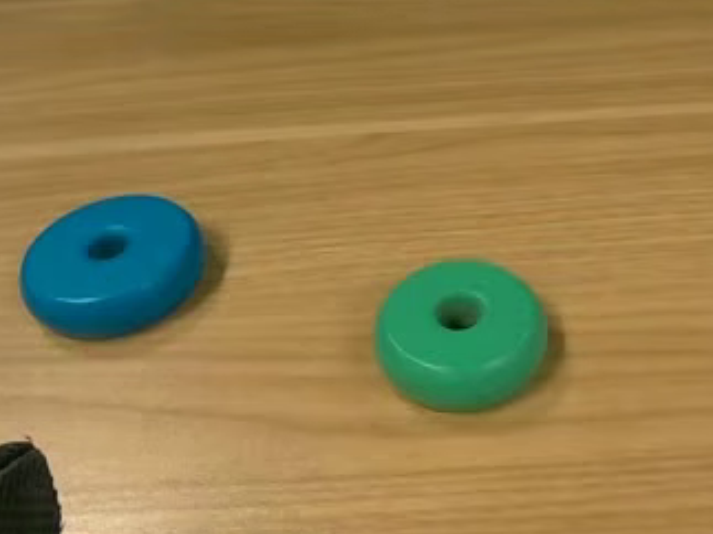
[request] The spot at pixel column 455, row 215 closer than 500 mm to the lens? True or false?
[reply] True
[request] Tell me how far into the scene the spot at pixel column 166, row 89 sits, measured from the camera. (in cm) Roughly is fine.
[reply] 47 cm
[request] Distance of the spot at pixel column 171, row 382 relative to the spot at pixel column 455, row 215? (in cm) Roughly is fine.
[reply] 13 cm
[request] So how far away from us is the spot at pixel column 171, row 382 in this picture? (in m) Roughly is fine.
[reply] 0.31 m
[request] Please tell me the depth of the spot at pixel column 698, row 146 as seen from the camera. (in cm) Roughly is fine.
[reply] 37 cm
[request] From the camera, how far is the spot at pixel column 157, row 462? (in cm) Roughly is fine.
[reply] 29 cm
